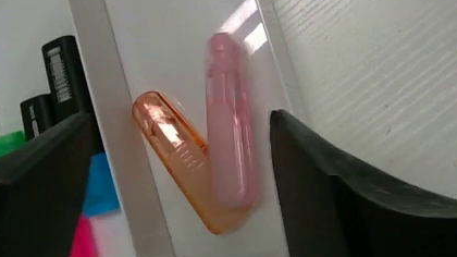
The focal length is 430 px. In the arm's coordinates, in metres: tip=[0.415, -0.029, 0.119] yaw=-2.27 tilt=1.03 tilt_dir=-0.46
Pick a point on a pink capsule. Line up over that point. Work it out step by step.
Pink capsule: pixel (229, 121)
Spot straight below the gripper: (239, 118)
Error right in the image: about -0.005 m
Error up in the image: about -0.002 m
Image right, in the arm's axes = (cos(yaw), sin(yaw)) = (cos(-2.27), sin(-2.27)) = (-0.644, -0.765)
Image up, in the arm's axes = (-sin(yaw), cos(yaw)) = (0.765, -0.644)
Move = error right * image right + error up * image up = -0.005 * (-0.644, -0.765) + (-0.002) * (0.765, -0.644) = (0.002, 0.005) m
Target = tip + move = (0.415, -0.029) + (0.002, 0.005) = (0.417, -0.024) m
Distance to move = sqrt(0.002^2 + 0.005^2) = 0.005 m
Lined up before moving (within 0.02 m)? 0.005 < 0.02, so yes
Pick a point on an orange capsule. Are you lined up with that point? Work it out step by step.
Orange capsule: pixel (177, 154)
Spot straight below the gripper: (239, 118)
Error right in the image: about -0.036 m
Error up in the image: about -0.020 m
Image right, in the arm's axes = (cos(yaw), sin(yaw)) = (cos(-2.27), sin(-2.27)) = (-0.644, -0.765)
Image up, in the arm's axes = (-sin(yaw), cos(yaw)) = (0.765, -0.644)
Move = error right * image right + error up * image up = -0.036 * (-0.644, -0.765) + (-0.020) * (0.765, -0.644) = (0.008, 0.040) m
Target = tip + move = (0.415, -0.029) + (0.008, 0.040) = (0.423, 0.011) m
Distance to move = sqrt(0.008^2 + 0.040^2) = 0.041 m
Lined up (within 0.02 m)? 0.041 >= 0.02, so no
